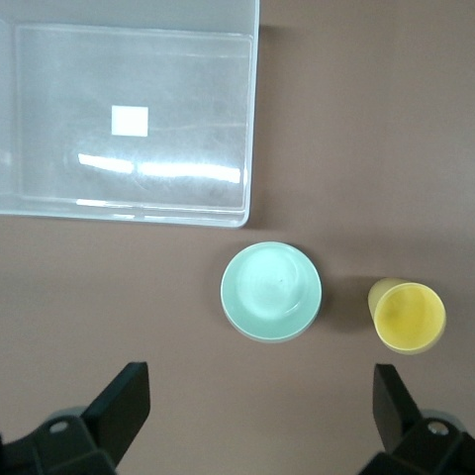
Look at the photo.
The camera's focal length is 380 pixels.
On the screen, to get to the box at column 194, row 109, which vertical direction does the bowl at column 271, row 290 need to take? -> Up.
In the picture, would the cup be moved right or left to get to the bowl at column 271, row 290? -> Left.
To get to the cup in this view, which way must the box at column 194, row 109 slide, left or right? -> Right.
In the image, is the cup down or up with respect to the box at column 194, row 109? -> Down.
